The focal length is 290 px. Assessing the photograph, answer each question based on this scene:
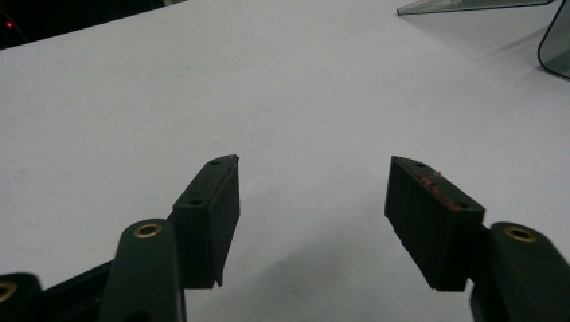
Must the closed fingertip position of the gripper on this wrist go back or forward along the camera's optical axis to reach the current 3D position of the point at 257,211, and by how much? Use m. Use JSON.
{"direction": "forward", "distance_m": 0.027}

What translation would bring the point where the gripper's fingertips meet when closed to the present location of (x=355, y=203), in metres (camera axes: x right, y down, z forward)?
(0.024, 0.013, 0.025)

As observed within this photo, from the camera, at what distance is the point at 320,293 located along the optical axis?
11.2 cm

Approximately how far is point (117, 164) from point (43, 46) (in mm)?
233

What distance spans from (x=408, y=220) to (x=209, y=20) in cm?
30.2

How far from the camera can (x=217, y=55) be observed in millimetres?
253

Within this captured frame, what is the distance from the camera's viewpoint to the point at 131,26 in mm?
318

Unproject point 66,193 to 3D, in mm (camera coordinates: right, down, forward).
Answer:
(-120, 18, 158)

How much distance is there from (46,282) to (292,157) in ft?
0.409

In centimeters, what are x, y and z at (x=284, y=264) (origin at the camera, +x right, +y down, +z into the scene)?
(0.0, 4.3, 12.1)

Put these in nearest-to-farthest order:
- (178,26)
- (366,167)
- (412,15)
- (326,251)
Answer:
1. (326,251)
2. (366,167)
3. (412,15)
4. (178,26)

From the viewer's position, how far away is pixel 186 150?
0.571 ft

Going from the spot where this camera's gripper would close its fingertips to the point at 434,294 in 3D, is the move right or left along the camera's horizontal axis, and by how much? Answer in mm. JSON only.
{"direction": "right", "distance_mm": 46}

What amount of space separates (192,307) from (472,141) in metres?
0.161

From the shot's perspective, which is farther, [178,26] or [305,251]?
[178,26]

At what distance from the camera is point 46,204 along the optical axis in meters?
0.155

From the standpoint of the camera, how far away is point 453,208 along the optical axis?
69 mm

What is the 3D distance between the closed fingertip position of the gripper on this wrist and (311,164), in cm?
4.5

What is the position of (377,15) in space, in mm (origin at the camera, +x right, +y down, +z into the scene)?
(89, -142, 281)

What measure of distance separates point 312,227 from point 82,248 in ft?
0.351

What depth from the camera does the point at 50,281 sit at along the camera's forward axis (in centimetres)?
12.4

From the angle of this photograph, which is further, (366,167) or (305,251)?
(366,167)

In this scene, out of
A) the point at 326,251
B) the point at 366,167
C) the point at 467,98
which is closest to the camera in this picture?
the point at 326,251

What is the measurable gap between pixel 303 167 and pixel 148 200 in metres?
0.083

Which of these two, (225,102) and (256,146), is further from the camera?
(225,102)

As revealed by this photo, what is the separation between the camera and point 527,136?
0.520 feet

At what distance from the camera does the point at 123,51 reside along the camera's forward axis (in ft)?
0.904
